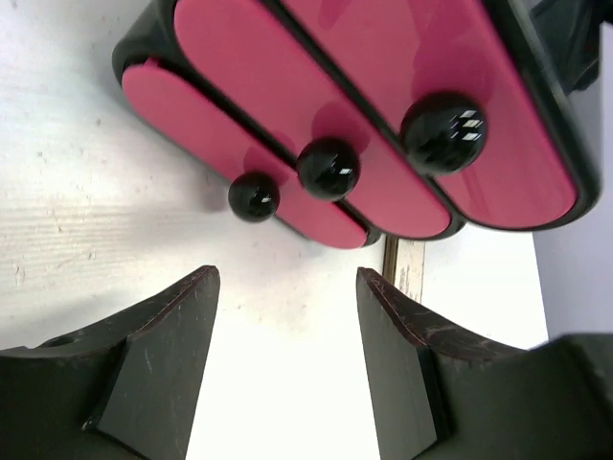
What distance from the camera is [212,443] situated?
0.224 meters

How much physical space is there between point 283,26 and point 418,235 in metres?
0.140

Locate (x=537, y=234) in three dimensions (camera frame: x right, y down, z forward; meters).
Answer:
(0.446, 0.001, 0.696)

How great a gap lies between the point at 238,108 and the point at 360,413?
26.1cm

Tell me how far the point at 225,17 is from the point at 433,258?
345 millimetres

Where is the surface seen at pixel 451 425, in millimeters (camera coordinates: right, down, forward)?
(25, 32, 62)

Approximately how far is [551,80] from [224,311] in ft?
0.663

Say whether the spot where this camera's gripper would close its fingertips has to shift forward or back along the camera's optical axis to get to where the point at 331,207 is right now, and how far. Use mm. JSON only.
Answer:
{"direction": "forward", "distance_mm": 83}

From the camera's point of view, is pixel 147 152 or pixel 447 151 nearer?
pixel 447 151

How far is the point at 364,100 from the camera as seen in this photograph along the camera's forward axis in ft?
0.497

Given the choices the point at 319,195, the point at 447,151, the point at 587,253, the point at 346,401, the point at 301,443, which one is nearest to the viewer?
the point at 447,151

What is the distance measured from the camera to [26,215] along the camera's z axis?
175 mm

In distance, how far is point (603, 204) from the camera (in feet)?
2.050

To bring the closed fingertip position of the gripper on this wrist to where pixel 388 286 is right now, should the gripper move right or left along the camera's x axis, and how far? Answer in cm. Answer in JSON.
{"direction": "right", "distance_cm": 3.4}

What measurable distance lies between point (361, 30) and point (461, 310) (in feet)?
1.308

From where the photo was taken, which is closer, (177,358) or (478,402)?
(478,402)

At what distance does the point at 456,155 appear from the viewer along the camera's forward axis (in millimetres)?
132

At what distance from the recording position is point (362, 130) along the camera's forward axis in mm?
167

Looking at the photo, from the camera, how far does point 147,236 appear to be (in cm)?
21.2

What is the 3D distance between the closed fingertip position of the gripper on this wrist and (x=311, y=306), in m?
0.147

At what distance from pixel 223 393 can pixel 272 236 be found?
0.108 metres

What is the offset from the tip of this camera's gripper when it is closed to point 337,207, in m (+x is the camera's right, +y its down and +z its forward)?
(0.029, -0.033, 0.083)

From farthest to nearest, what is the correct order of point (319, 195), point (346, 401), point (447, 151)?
point (346, 401) → point (319, 195) → point (447, 151)

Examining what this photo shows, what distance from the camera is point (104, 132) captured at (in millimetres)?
202

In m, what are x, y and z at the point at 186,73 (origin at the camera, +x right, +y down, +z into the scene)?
(-0.053, -0.075, 0.176)

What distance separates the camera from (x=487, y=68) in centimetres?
12.2
